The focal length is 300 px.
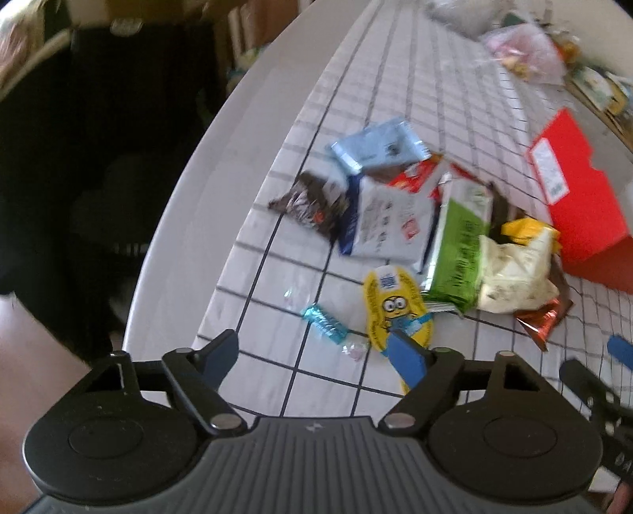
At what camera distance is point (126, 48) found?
37.3cm

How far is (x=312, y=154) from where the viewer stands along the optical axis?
0.273 m

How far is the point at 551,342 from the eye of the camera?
22.8cm

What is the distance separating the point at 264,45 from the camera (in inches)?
26.40

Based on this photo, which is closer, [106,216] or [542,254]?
[542,254]

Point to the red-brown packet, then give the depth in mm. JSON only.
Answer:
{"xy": [542, 316], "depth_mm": 203}

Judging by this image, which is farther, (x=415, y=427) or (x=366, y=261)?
(x=366, y=261)

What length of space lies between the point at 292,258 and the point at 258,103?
19.6 cm

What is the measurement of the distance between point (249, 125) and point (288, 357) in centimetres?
23.0

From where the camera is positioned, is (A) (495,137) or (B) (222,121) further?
(A) (495,137)

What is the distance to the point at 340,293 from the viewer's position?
22.2 cm

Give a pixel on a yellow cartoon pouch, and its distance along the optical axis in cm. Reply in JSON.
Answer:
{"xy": [392, 308], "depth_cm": 21.1}

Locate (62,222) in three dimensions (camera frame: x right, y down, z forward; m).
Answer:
(-0.425, -0.070, 0.362)

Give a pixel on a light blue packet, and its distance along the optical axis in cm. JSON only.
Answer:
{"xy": [376, 146], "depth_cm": 25.3}

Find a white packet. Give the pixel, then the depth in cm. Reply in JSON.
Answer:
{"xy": [392, 220], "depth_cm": 22.2}

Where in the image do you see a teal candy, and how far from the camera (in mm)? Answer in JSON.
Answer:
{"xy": [325, 322], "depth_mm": 204}

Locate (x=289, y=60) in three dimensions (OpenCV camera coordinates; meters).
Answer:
(-0.035, -0.285, 0.344)

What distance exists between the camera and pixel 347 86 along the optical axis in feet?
1.081

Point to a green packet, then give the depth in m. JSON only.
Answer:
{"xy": [459, 252], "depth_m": 0.215}

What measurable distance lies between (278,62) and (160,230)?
288mm

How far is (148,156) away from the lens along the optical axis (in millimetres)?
465

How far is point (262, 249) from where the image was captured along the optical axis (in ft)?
0.747

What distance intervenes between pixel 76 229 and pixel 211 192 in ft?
1.147
